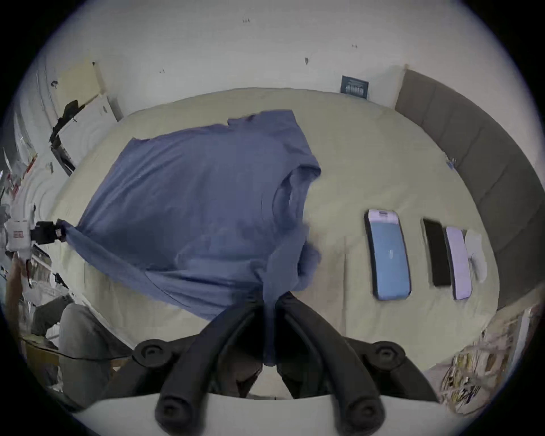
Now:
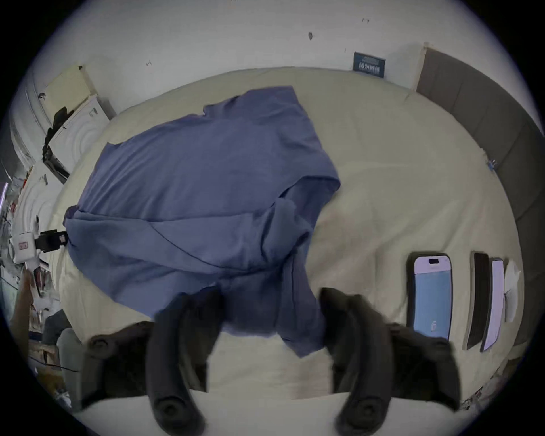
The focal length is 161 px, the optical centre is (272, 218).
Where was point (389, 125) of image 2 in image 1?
[360, 140]
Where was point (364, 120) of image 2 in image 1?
[341, 137]
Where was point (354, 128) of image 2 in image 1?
[334, 143]
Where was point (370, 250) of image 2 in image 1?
[339, 206]
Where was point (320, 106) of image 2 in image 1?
[312, 127]
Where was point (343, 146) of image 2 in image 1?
[325, 154]
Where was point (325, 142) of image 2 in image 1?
[313, 151]
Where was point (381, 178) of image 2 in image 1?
[347, 172]
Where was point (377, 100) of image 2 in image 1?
[355, 122]
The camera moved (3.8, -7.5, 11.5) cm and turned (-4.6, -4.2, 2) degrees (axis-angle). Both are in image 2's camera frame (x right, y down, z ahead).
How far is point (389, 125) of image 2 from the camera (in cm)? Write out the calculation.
In image 1: (360, 140)
Lens distortion: too large to triangulate
Depth ≈ 22.3 cm
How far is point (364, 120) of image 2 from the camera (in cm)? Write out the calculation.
In image 1: (341, 137)
Lens distortion: too large to triangulate
Depth ≈ 23.1 cm
